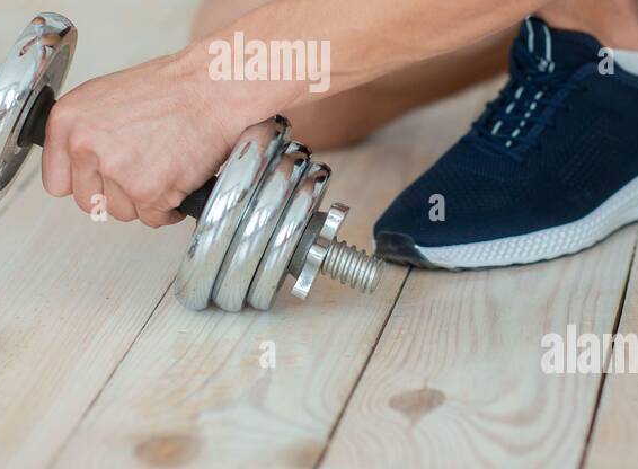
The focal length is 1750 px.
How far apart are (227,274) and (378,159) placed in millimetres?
413

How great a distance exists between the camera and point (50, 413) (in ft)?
3.49

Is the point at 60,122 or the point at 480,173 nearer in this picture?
the point at 60,122

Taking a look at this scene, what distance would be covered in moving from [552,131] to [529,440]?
0.34m

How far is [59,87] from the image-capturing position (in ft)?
3.82

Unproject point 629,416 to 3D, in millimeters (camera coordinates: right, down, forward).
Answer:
(188, 110, 1078)

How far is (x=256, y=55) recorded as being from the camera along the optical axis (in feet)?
3.46

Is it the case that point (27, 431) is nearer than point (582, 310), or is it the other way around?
point (27, 431)

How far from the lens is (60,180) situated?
1.12 metres

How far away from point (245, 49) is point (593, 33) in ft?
1.27

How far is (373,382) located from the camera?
112cm

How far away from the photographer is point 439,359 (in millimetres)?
1152

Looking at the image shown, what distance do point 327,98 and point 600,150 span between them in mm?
255

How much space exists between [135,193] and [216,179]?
53mm

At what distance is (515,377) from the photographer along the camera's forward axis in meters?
1.13

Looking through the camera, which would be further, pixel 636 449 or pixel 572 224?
pixel 572 224

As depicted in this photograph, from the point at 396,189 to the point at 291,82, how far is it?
41cm

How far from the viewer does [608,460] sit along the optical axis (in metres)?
1.03

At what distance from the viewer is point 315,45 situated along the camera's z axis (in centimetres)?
104

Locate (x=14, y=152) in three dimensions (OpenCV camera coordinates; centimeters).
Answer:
(-20, -5, 112)

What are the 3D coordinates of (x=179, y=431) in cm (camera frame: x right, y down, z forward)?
(-8, 12, 105)
